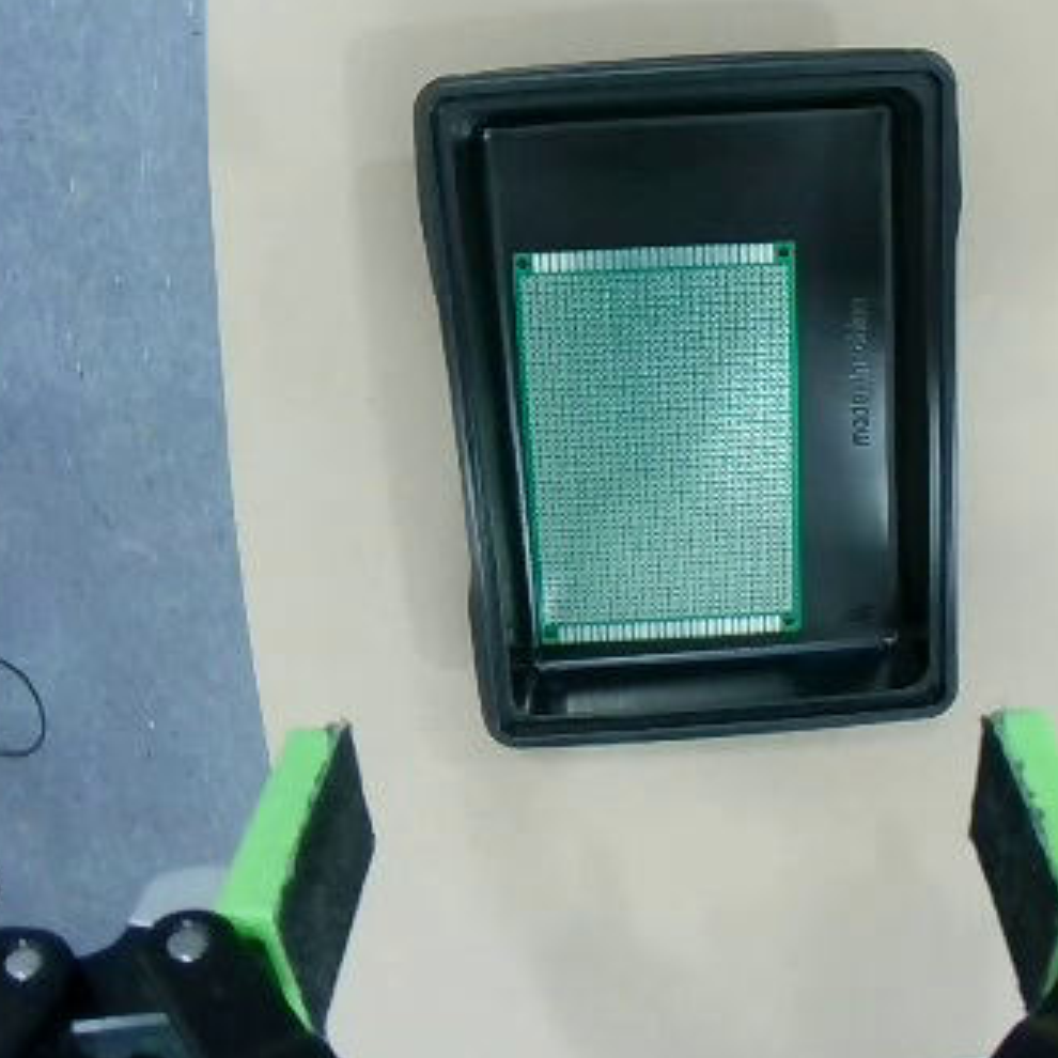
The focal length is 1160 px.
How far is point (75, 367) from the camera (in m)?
1.19
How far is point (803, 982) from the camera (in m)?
0.38
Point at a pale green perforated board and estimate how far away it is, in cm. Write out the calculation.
Position in the image: (658, 354)
Opposite edges: (653, 250), (666, 634)
Apparent span = √((666 - 653)² + (634 - 250)²) = 384 px
True span ≈ 11.6 cm
Distance = focal length × true span / apparent span = 1160 × 11.6 / 384 = 35.0 cm
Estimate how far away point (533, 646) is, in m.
0.34
